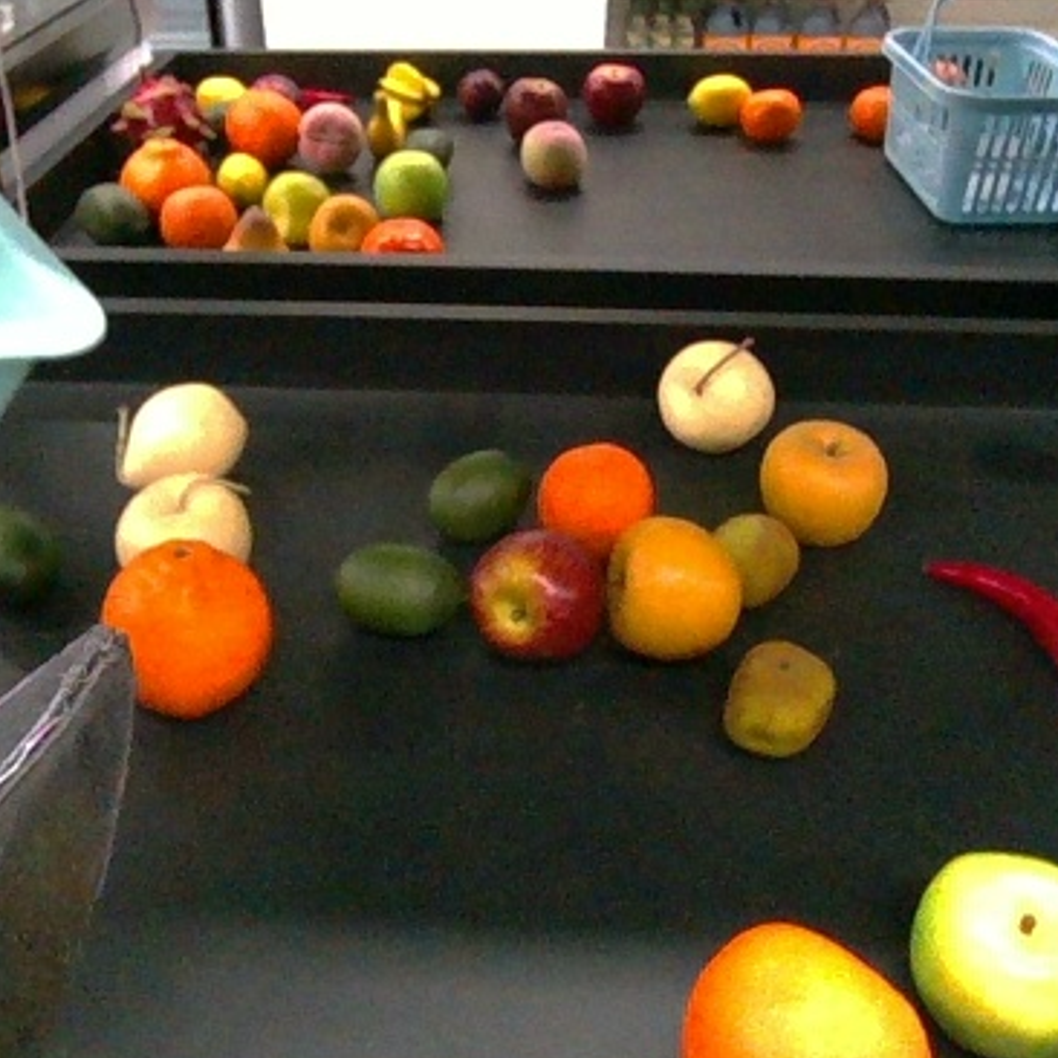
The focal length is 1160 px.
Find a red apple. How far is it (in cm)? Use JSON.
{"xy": [536, 596], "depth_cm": 67.8}
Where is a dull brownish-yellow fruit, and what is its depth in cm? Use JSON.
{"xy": [781, 698], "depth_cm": 63.4}
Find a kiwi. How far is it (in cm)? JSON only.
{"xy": [753, 556], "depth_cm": 74.5}
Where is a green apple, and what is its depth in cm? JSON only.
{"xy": [1010, 955], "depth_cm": 48.0}
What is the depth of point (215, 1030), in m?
0.512
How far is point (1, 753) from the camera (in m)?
0.080
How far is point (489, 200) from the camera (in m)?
1.421
